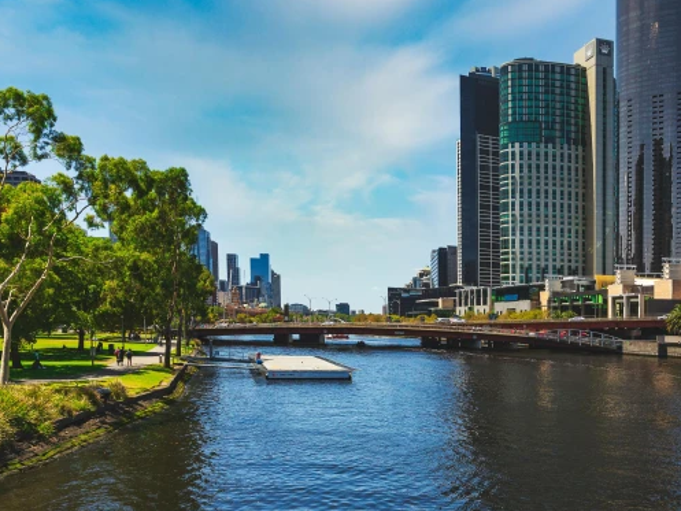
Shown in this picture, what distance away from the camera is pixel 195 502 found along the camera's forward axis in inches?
1239

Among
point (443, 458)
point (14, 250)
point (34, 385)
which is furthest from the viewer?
point (14, 250)

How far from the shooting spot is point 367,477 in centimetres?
3602

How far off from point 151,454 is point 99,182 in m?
24.8

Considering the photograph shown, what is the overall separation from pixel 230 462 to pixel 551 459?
20512mm

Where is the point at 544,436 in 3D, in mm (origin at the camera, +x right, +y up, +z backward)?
(16073, -14223, -47802)

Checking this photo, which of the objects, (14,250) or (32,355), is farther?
(32,355)

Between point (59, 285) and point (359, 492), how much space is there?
4970 cm

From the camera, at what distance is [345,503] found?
30.9 meters

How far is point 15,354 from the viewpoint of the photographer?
7306 centimetres

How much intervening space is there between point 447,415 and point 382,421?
7051 mm

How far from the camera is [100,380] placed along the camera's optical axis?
6144 cm

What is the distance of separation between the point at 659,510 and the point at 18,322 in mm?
60899

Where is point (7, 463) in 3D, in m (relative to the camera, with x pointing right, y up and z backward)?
(-18.43, -11.67, -37.42)

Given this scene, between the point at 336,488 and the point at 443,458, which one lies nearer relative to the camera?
the point at 336,488

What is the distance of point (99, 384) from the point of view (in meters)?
56.3

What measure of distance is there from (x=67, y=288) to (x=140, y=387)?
673 inches

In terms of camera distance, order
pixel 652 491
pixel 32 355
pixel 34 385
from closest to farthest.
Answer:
1. pixel 652 491
2. pixel 34 385
3. pixel 32 355

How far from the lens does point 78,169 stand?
176ft

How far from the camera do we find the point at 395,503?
31.0 metres

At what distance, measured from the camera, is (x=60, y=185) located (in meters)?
52.8

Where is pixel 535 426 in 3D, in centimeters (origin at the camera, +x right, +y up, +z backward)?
(1666, -1464, -5204)
